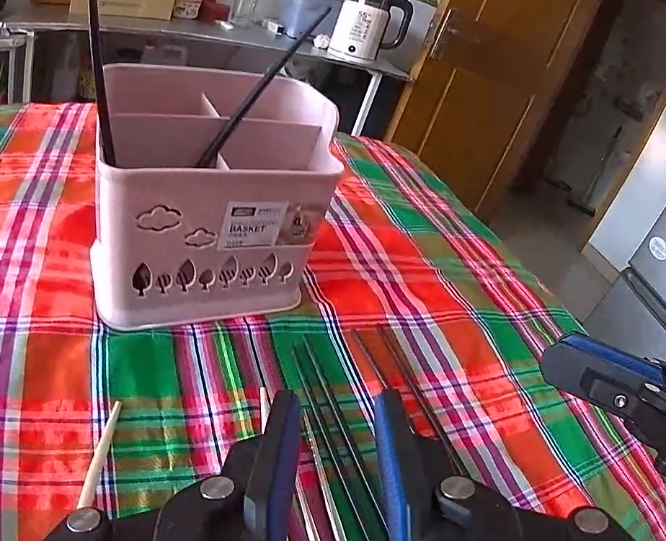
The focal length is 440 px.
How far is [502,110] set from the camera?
1580mm

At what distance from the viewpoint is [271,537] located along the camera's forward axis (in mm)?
69

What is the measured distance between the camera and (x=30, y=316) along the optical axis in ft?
0.74

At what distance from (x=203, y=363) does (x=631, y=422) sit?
0.23 m

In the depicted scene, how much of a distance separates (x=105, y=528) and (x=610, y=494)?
0.34 metres

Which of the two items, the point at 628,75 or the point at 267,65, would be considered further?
the point at 628,75

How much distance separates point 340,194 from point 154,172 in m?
0.31

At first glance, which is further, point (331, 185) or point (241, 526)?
point (331, 185)

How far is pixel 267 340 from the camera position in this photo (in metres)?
0.28

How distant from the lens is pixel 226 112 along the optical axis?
28.9 centimetres

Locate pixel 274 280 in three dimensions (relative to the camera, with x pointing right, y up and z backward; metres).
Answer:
(-0.040, -0.007, -0.298)

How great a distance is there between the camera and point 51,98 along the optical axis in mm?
1136

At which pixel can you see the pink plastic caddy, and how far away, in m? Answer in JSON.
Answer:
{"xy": [210, 231], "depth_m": 0.244}

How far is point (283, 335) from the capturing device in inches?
11.47

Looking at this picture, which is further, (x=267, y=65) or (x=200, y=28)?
(x=267, y=65)

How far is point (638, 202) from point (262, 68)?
2337 millimetres

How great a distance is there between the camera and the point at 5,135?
0.38m

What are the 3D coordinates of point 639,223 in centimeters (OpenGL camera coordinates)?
(191.4, 31.4, -228.3)
